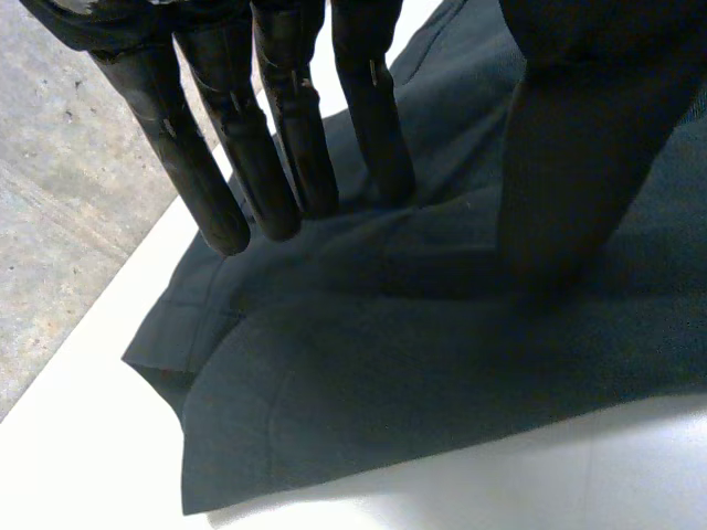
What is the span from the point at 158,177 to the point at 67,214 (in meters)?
0.12

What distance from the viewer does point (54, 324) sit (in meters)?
0.48

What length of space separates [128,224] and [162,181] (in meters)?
0.07

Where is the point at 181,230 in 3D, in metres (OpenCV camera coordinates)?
(-0.180, -0.040, 0.452)

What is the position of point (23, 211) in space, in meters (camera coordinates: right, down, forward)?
(-0.360, -0.062, 0.468)

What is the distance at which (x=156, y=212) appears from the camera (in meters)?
0.57

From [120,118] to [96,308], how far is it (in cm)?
24.3

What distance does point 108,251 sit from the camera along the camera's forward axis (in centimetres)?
52.6

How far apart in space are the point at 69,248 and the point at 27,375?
14.4 centimetres

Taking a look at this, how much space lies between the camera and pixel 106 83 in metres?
0.53

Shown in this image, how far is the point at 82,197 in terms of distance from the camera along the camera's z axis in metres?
0.51

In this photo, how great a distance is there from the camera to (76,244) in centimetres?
50.2

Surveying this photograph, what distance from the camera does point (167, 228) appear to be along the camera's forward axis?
50.7cm

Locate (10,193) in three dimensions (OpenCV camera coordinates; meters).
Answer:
(-0.369, -0.080, 0.460)

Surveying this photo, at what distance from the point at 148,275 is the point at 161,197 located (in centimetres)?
18.9

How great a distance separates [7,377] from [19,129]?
0.27 meters

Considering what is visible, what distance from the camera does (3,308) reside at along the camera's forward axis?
0.45m

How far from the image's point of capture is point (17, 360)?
0.46m
